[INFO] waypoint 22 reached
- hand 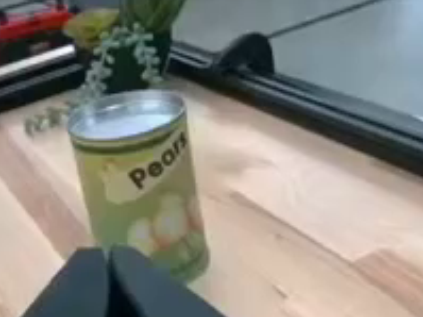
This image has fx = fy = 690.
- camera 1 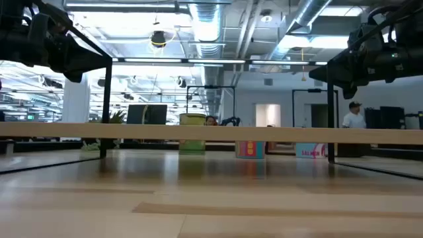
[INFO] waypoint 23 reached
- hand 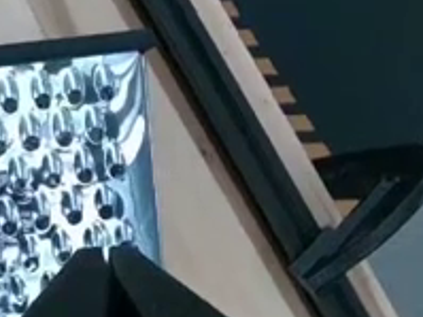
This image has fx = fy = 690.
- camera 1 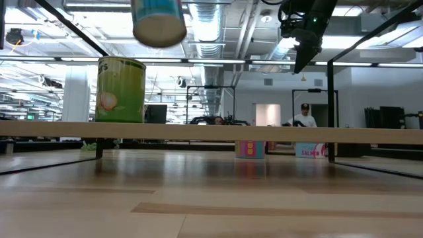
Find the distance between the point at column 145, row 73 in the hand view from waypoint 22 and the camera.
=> 70.6 centimetres from the camera.
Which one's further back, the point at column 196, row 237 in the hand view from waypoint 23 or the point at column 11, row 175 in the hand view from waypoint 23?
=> The point at column 196, row 237 in the hand view from waypoint 23 is the farther one.
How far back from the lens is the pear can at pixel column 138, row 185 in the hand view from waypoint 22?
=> Estimated at 37.8 centimetres.
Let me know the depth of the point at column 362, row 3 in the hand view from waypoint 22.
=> Estimated at 372.4 centimetres.
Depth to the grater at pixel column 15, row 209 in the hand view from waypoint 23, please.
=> Depth: 26.2 centimetres.
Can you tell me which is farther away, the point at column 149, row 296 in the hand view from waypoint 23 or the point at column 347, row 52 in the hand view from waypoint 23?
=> The point at column 347, row 52 in the hand view from waypoint 23 is the more distant one.
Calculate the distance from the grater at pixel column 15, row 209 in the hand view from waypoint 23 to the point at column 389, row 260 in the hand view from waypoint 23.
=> 128.0 centimetres or so.
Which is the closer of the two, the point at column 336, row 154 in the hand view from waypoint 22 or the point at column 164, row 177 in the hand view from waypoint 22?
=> The point at column 164, row 177 in the hand view from waypoint 22, by the look of it.
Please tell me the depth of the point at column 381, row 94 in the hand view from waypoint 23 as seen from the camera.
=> Depth: 147.2 centimetres.
